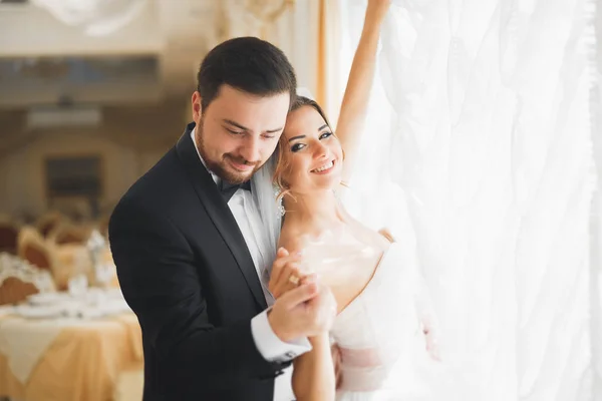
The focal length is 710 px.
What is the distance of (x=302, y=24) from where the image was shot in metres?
3.44

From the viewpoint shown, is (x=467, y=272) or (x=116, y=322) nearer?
(x=467, y=272)

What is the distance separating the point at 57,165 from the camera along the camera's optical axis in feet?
55.4

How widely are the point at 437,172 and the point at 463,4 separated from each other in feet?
1.36

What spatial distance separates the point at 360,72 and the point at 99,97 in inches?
513

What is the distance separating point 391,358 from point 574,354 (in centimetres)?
47

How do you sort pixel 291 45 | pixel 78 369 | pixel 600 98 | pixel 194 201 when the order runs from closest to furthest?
pixel 600 98 → pixel 194 201 → pixel 291 45 → pixel 78 369

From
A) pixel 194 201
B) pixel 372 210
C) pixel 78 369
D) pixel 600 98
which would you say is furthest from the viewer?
pixel 78 369

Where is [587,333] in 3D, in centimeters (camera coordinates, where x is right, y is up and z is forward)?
(56, -26, 140)

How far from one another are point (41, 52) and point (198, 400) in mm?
8388

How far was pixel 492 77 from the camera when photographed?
1627 millimetres

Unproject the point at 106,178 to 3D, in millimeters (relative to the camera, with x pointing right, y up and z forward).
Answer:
(-4769, 530, 17500)

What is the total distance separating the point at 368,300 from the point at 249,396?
0.36 m

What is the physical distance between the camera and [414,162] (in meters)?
1.80

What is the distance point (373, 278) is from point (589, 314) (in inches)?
20.3

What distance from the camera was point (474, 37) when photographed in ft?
5.60

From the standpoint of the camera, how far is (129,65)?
43.7ft

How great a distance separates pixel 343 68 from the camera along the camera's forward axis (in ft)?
8.67

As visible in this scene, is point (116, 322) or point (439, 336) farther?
point (116, 322)

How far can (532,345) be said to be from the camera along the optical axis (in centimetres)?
147

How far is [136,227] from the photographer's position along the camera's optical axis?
4.94 feet

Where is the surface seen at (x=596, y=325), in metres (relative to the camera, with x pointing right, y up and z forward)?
(0.55, -0.23, 1.32)

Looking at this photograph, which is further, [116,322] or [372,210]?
[116,322]
